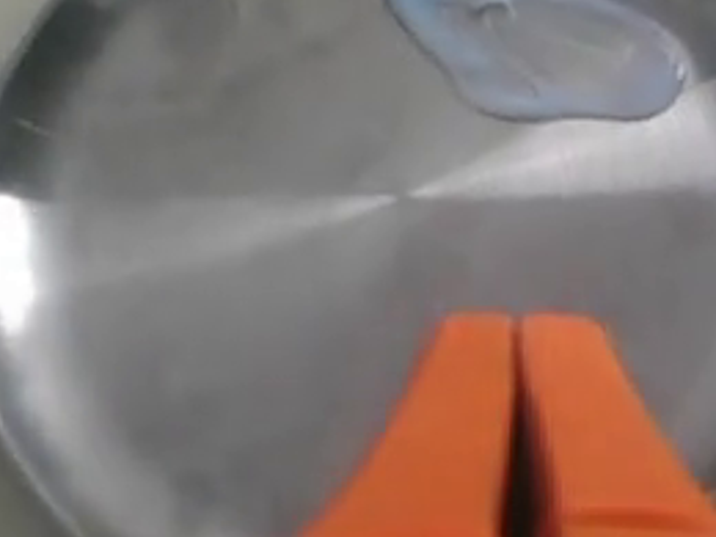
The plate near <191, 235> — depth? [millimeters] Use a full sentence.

The scene depth at the plate near <191, 235> is 430 millimetres.

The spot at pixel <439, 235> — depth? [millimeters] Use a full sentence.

The scene depth at the spot at pixel <439, 235> is 419 millimetres.

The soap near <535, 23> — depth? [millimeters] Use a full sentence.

The scene depth at the soap near <535, 23> is 436 millimetres.

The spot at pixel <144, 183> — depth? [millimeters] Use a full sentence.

The scene depth at the spot at pixel <144, 183> is 437 millimetres.

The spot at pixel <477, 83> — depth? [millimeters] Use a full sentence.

The scene depth at the spot at pixel <477, 83> is 432 millimetres.

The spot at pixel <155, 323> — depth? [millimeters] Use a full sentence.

The scene depth at the spot at pixel <155, 323> is 421 millimetres.

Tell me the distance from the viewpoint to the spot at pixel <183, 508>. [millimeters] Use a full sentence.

The depth of the spot at pixel <183, 508> is 398 millimetres.

